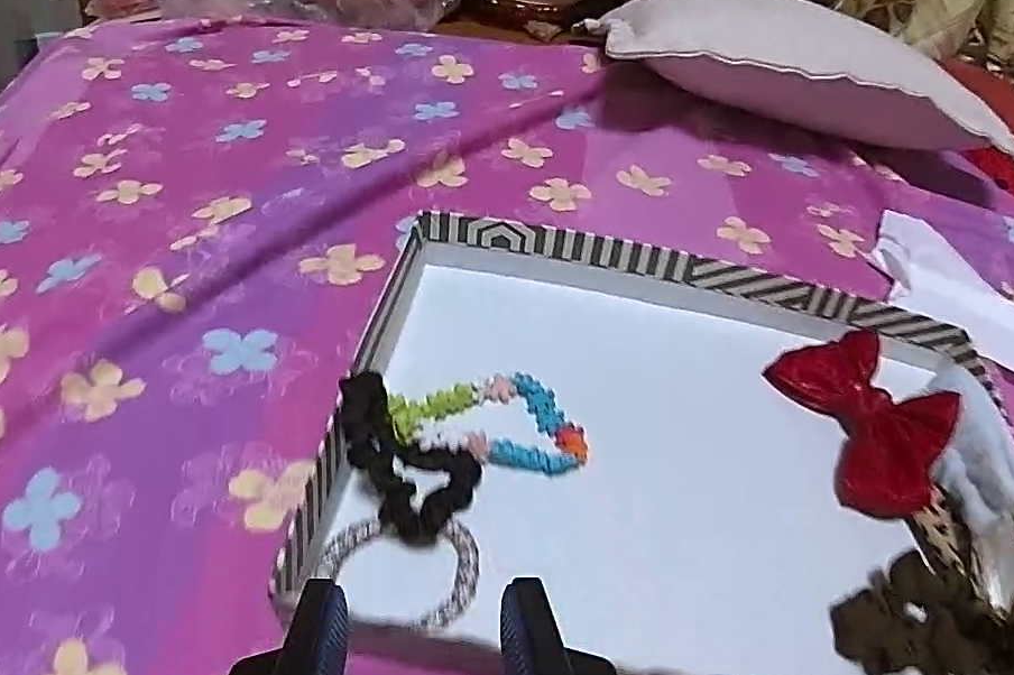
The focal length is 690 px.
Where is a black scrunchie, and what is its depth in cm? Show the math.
Location: (367, 425)
Opposite edges: (338, 412), (455, 514)
Apparent size = √((455 − 338)² + (514 − 412)²) = 155 px
Real size ≈ 5.8 cm
Depth = focal length × real size ÷ apparent size = 690 × 5.8 ÷ 155 = 25.8 cm
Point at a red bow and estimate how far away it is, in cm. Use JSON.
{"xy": [896, 441], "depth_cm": 27.6}
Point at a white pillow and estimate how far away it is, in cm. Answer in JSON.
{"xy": [759, 51], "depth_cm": 43.6}
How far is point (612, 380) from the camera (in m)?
0.325
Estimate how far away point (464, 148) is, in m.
0.462
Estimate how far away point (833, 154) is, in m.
0.524
